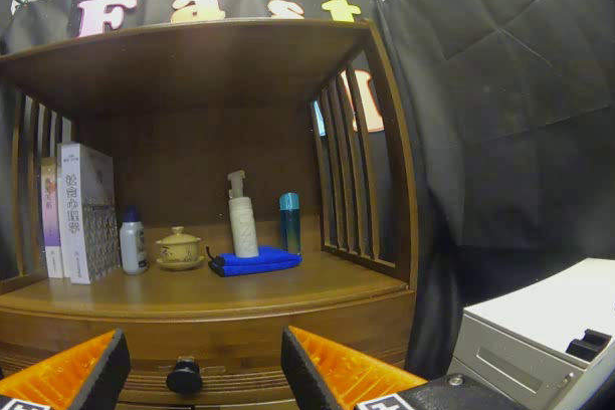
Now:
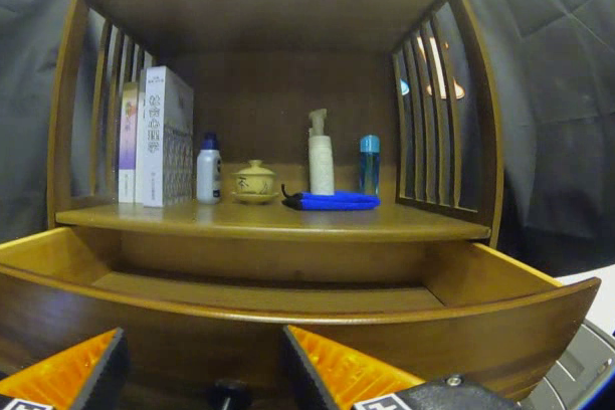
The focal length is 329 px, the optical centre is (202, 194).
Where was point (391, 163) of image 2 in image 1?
[313, 213]
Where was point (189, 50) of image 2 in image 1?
[106, 114]
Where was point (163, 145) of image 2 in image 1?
[83, 224]
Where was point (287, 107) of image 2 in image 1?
[207, 165]
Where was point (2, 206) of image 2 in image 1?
out of view
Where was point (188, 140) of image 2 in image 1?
[110, 211]
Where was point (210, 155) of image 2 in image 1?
[132, 227]
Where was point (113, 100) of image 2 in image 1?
[33, 174]
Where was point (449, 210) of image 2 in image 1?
[370, 263]
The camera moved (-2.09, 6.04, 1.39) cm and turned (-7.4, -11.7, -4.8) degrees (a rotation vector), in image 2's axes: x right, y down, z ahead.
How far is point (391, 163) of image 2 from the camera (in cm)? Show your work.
In image 1: (313, 213)
Lens distortion: too large to triangulate
Estimated depth ≈ 59.6 cm
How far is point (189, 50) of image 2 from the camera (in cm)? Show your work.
In image 1: (106, 114)
Lens distortion: too large to triangulate
Estimated depth ≈ 63.8 cm
